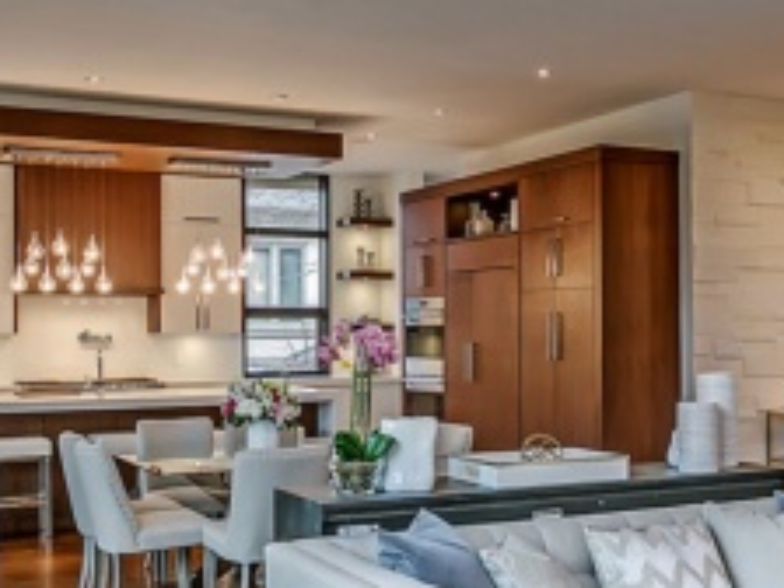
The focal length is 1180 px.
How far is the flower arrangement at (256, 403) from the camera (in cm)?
606.4
